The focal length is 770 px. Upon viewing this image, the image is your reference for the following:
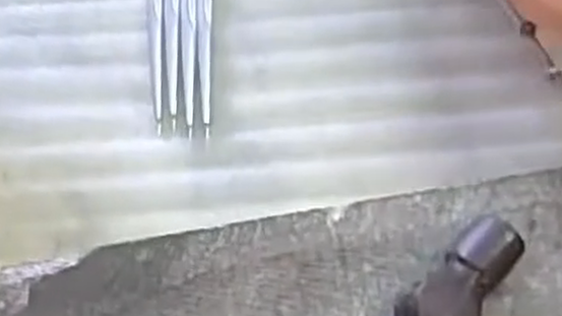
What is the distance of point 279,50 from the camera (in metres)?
0.35

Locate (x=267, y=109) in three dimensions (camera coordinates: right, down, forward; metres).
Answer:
(-0.006, -0.022, 0.344)

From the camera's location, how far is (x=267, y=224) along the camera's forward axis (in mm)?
276

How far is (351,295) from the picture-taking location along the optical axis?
0.902 feet

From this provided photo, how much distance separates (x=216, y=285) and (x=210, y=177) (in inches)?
2.87

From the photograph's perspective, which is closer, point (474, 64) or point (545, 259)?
point (545, 259)

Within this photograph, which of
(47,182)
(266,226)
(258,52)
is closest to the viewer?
(266,226)

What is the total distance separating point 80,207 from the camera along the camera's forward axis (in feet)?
1.04

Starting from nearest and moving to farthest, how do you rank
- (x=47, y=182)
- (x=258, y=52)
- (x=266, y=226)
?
(x=266, y=226)
(x=47, y=182)
(x=258, y=52)

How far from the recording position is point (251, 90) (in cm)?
34.4

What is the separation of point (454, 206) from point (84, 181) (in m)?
0.15

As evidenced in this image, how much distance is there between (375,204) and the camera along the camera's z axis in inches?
11.14

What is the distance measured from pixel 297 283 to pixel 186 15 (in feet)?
0.45

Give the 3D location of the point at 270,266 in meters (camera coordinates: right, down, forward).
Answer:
(-0.004, 0.037, 0.272)

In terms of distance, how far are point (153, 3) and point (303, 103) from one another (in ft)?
0.27

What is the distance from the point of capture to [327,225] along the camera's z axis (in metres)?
0.28

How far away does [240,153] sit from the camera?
1.103ft

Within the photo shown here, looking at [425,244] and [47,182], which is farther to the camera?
[47,182]

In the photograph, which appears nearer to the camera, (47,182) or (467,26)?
(47,182)

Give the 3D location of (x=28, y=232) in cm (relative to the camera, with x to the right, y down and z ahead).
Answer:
(-10.5, 3.1, 31.1)

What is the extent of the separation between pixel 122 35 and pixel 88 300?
0.435ft

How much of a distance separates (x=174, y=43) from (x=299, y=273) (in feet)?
0.41

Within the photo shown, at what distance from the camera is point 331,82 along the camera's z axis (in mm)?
354
